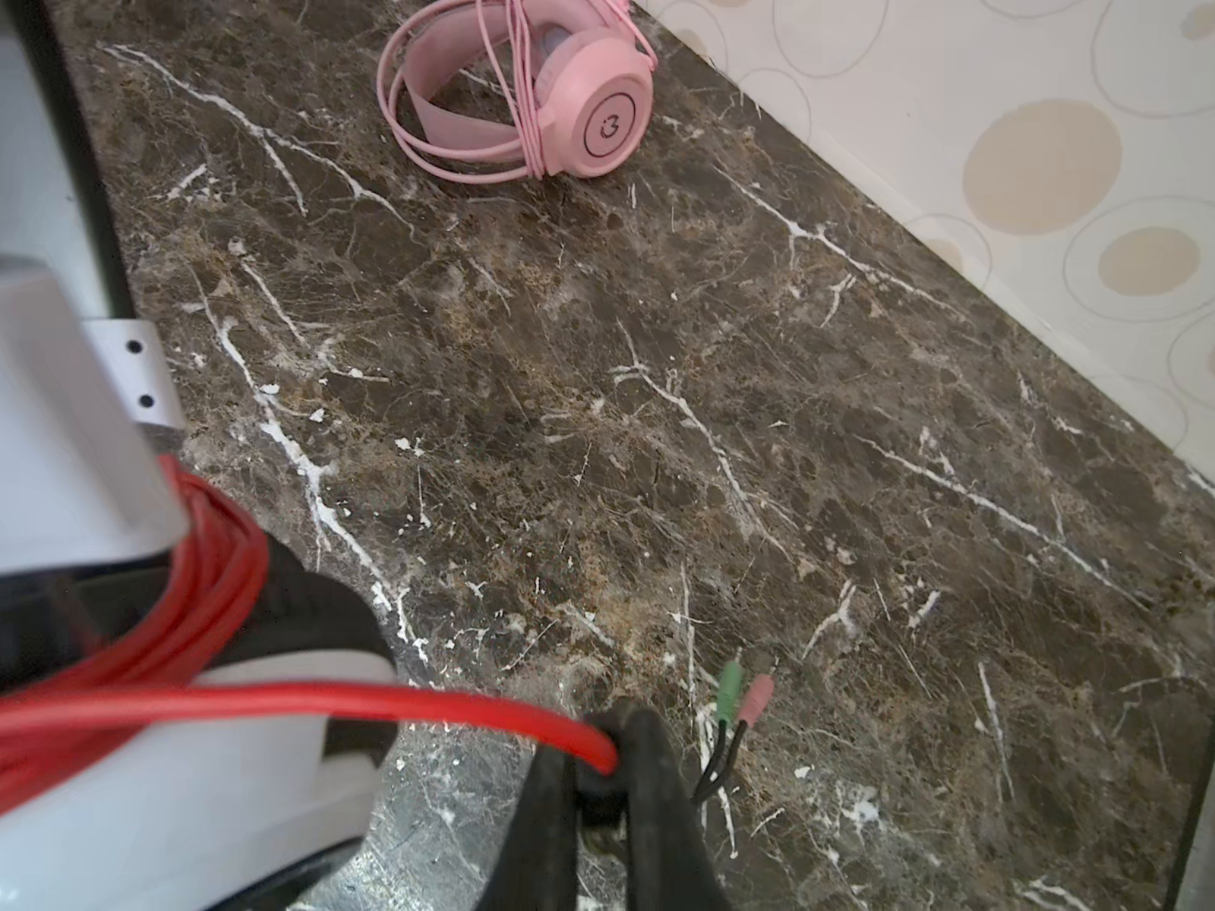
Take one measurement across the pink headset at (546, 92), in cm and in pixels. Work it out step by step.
Actual size ≈ 24.6 cm
Edges: (377, 92), (651, 92)
Size in the image = 651 - 377 = 274 px
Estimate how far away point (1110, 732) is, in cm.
39.0
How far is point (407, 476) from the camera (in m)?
0.366
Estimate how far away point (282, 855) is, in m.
0.084
